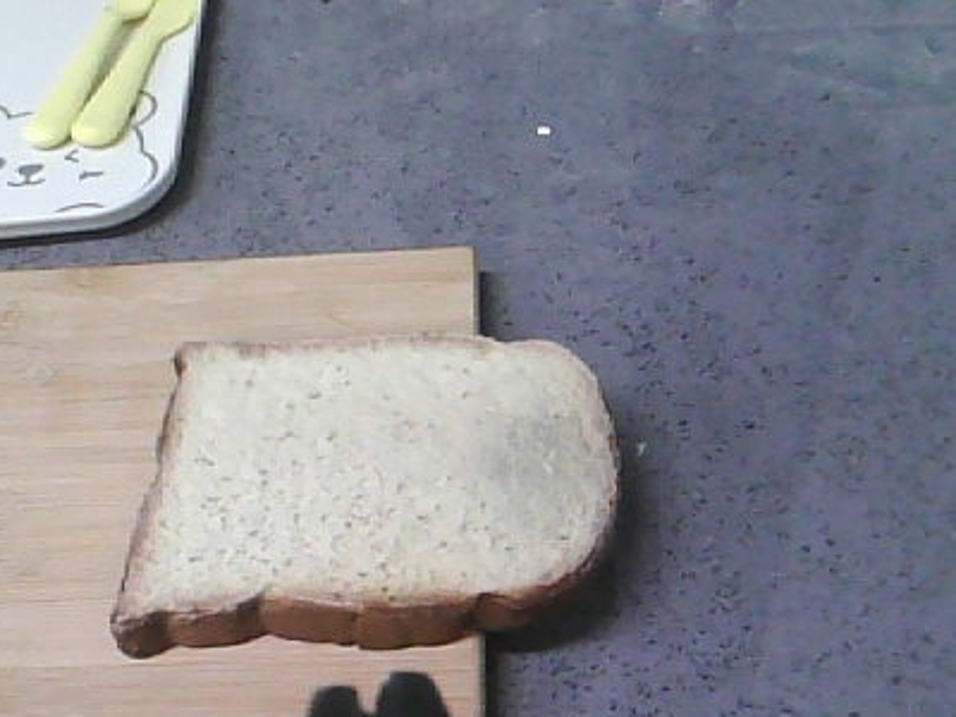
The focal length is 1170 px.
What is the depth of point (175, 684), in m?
0.324
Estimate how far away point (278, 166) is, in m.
0.508
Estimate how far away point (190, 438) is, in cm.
36.0
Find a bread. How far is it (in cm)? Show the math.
Pixel: (378, 493)
Edges: (147, 500), (616, 486)
Size in the image = sqrt((616 - 147)^2 + (500 - 486)^2) = 469 px
Actual size: about 13.5 cm
Distance from the camera = focal length * actual size / size in the image = 1170 * 13.5 / 469 = 33.7 cm
